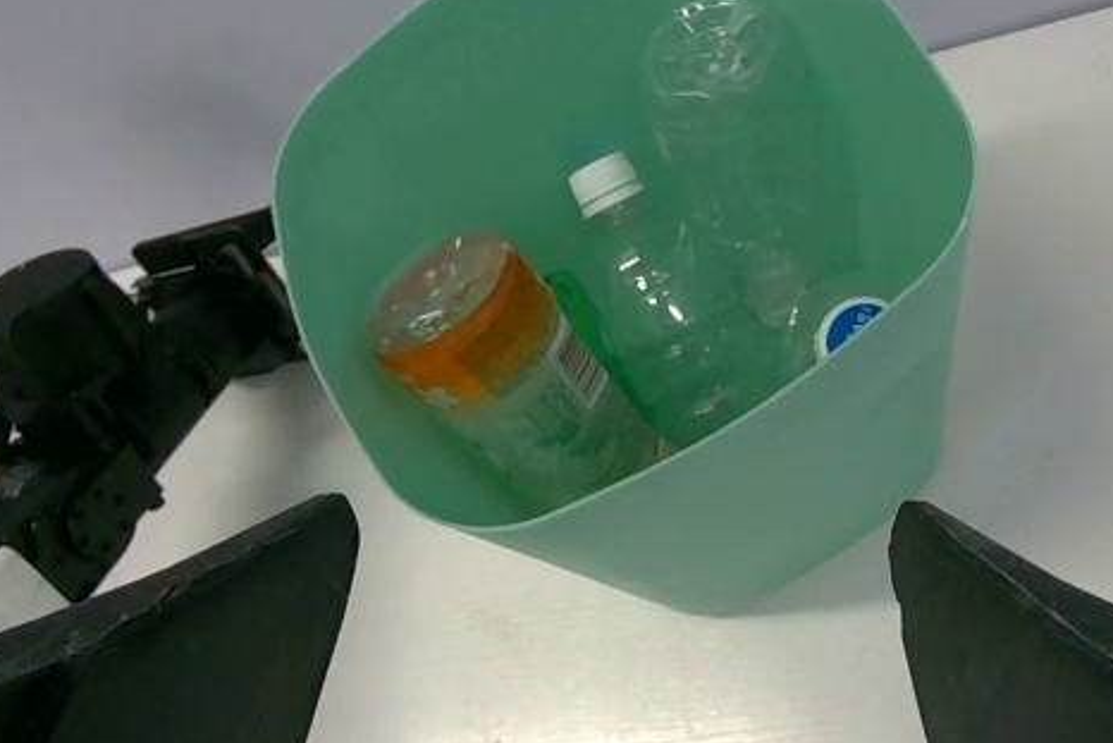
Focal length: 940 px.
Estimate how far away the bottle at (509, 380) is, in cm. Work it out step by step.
Real span ≈ 5.6 cm
Endpoints: (453, 427), (569, 331)
Apparent span = √((569 − 453)² + (427 − 331)²) = 151 px
Depth = focal length × real span ÷ apparent span = 940 × 5.6 ÷ 151 = 34.9 cm
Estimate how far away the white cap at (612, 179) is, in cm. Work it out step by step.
Real span ≈ 2.7 cm
Endpoints: (577, 197), (632, 169)
Apparent span = √((632 − 577)² + (197 − 169)²) = 62 px
Depth = focal length × real span ÷ apparent span = 940 × 2.7 ÷ 62 = 40.9 cm
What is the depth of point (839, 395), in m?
0.278
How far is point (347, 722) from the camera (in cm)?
53.0
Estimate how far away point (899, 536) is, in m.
0.146
